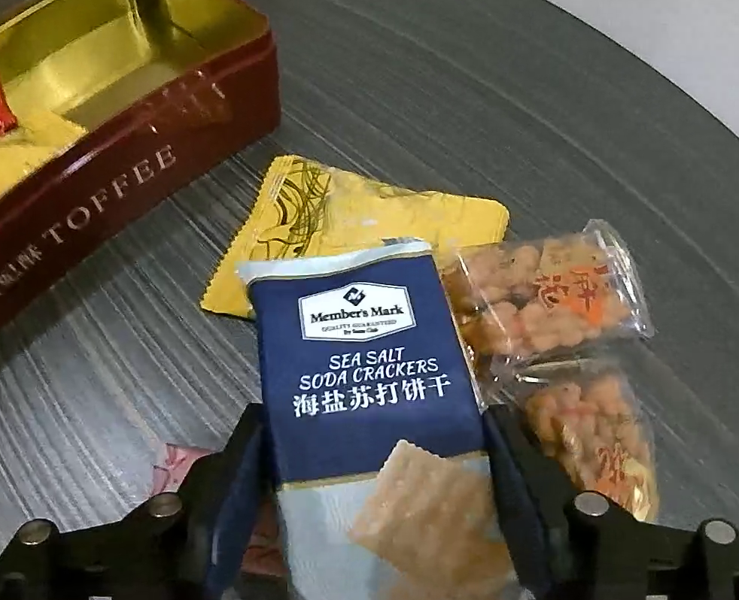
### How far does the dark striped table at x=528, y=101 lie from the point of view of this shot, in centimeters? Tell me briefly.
Roughly 22.9 cm.

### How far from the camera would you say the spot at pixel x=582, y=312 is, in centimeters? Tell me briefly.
Somewhere near 14.4 cm.

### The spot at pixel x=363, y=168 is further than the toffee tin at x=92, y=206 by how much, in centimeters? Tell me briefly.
4.7 cm more distance.

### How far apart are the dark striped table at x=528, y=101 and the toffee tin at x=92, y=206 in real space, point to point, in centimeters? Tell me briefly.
About 21.9 cm apart.

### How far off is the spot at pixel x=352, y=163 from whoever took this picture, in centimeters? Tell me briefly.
About 19.6 cm.

